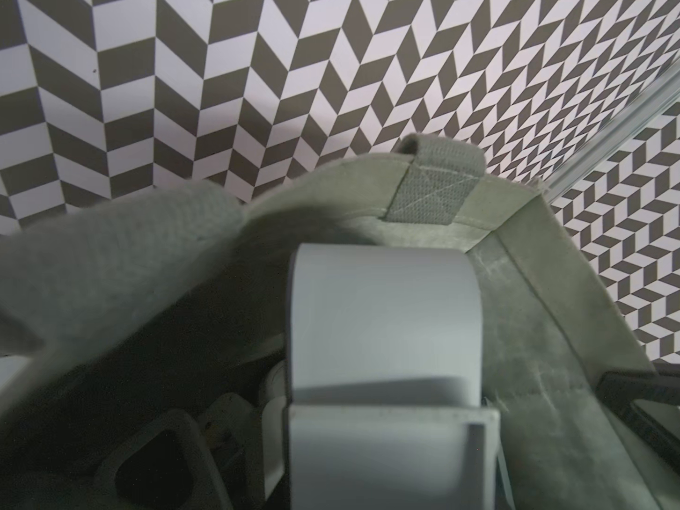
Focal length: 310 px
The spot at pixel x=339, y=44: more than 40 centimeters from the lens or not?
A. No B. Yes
A

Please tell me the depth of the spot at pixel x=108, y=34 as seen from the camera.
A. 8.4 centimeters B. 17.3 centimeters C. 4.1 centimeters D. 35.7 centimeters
B

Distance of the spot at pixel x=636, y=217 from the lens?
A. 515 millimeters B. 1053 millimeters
A

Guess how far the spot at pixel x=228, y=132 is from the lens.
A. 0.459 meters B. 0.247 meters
B

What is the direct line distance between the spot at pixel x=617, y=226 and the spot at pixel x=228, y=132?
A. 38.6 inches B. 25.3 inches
B

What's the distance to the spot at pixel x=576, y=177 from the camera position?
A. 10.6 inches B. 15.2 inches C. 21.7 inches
C

